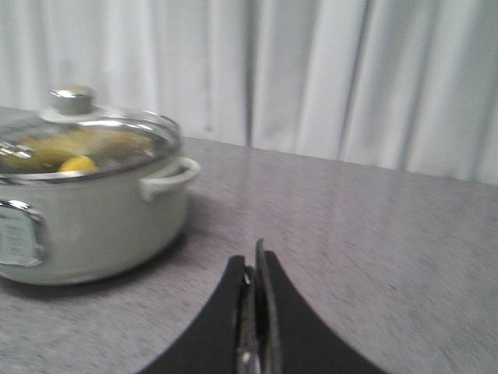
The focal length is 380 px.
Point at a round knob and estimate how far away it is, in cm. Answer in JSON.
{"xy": [71, 100], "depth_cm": 41.7}
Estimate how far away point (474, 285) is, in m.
0.45
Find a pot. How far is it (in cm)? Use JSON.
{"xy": [94, 178], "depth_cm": 35.9}
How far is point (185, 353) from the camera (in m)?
0.07
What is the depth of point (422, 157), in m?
0.71
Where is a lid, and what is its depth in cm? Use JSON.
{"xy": [47, 156], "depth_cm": 50.5}
